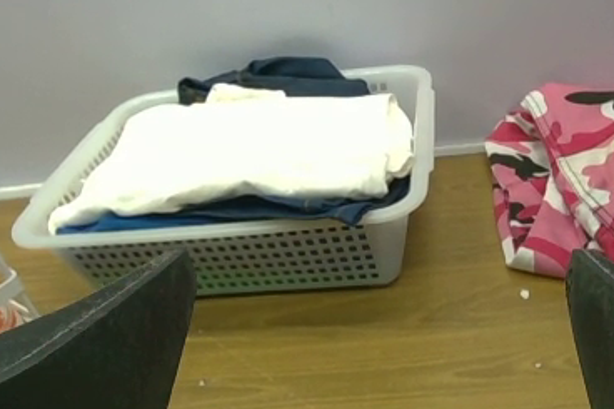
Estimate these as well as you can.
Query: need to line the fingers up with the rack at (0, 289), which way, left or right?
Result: Left
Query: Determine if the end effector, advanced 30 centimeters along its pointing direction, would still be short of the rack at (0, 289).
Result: Nope
